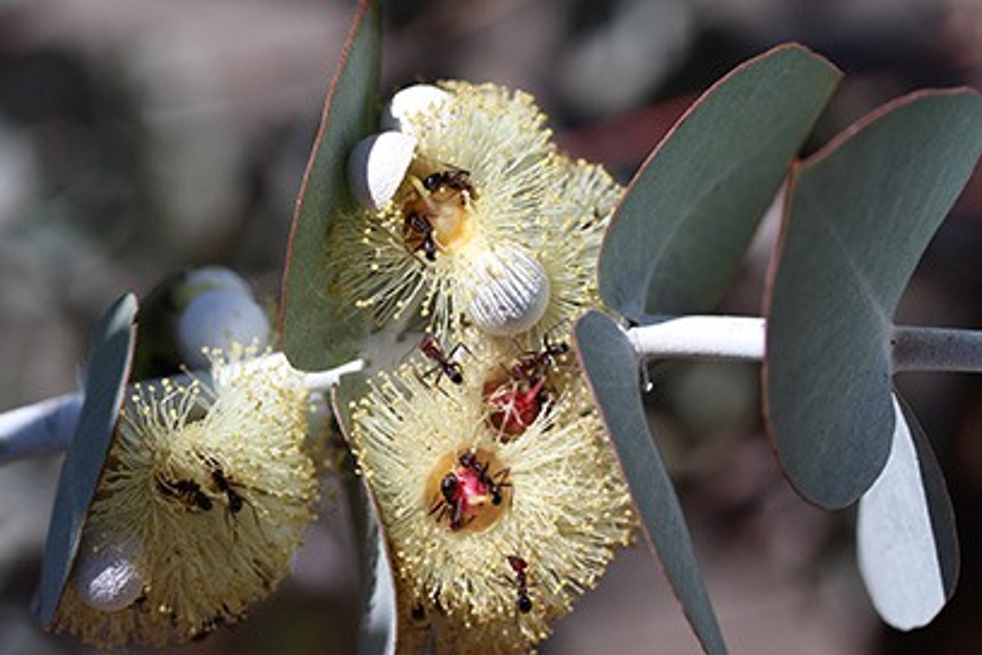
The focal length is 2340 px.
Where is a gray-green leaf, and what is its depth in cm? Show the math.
Location: (711, 186)
Opposite edges: (622, 311), (807, 51)
Size in pixels = sqrt((807 - 622)^2 + (311 - 51)^2) = 319 px
Actual size ≈ 2.8 cm
Distance from the camera = focal length * actual size / size in pixels = 2340 * 2.8 / 319 = 20.5 cm
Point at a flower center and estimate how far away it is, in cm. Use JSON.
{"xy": [439, 210], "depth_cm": 21.0}
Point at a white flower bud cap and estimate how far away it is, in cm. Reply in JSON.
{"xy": [220, 326], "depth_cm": 22.6}
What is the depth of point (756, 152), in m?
0.21
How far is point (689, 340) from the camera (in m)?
0.20
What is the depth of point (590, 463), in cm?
20.5
